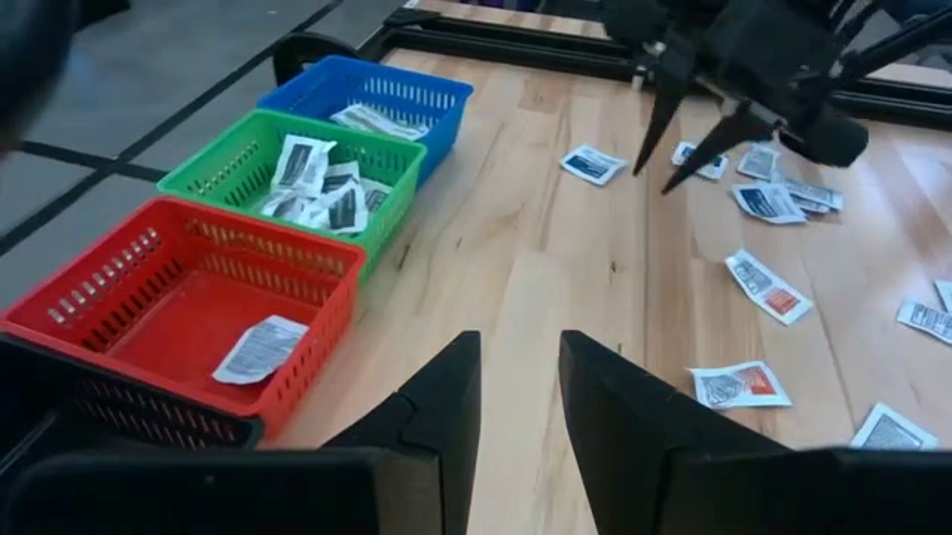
- To lose sight of the green bin at [225, 155] as quickly as possible by panning, which way should the camera go, right or left?
- right
- Suppose the robot wants the blue bin at [320, 89] to leave its view as fast as possible. Should it rotate the camera left or right?
- right
